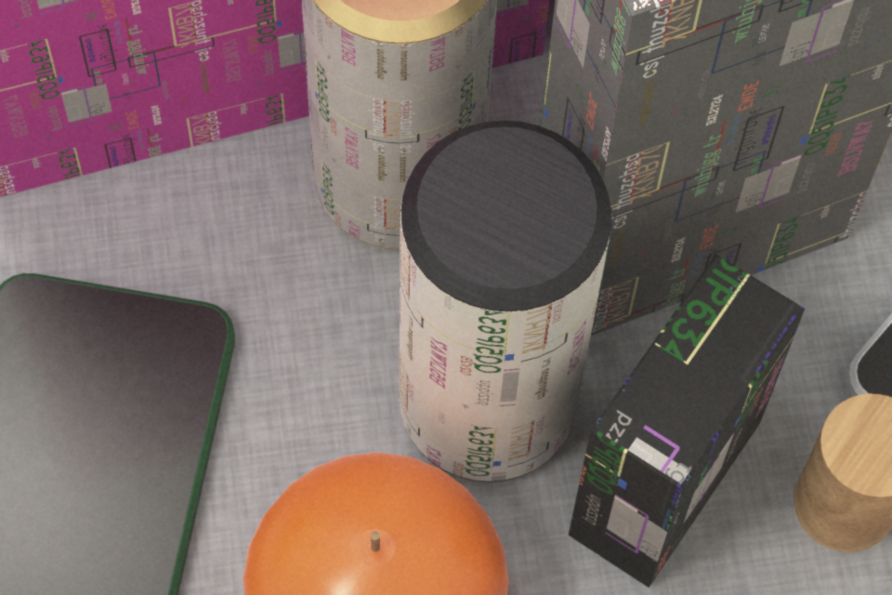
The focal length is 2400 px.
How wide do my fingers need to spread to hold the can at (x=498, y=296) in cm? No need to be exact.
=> 5 cm.
